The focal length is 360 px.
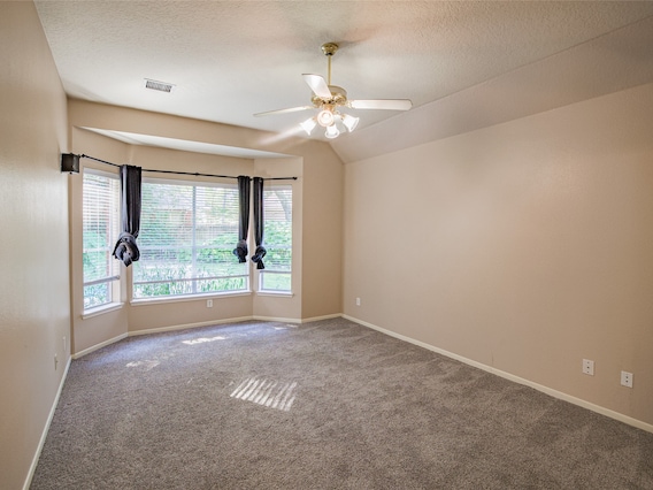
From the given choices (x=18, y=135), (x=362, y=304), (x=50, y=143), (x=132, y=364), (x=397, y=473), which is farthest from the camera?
(x=362, y=304)

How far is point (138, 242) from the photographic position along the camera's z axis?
4727 millimetres

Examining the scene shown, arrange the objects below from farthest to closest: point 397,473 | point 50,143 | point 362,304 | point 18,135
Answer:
1. point 362,304
2. point 50,143
3. point 397,473
4. point 18,135

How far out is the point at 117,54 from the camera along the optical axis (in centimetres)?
277

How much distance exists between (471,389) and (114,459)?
9.59ft

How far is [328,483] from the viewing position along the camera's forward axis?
2086 millimetres

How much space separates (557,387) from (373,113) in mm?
3294

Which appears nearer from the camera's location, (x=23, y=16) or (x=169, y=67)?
(x=23, y=16)

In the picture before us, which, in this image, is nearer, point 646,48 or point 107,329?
point 646,48

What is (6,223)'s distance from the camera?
5.30ft

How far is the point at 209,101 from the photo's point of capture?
12.5 ft

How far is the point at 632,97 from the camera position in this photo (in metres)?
2.81

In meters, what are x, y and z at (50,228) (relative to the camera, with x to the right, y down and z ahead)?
(-2.13, -0.13, 2.69)

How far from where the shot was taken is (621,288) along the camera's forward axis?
9.48 feet

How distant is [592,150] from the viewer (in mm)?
3034

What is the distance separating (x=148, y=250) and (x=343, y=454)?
3788mm

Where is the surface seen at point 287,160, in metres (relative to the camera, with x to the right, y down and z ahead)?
(-0.60, -1.30, 5.52)

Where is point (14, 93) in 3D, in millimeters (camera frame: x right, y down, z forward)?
(-1612, -780, 1795)

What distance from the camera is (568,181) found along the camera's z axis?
3.18 m

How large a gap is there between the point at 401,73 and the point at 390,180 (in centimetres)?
199

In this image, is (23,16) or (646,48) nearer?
(23,16)

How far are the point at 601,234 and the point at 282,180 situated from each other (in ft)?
13.0

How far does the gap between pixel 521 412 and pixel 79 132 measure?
16.8 ft
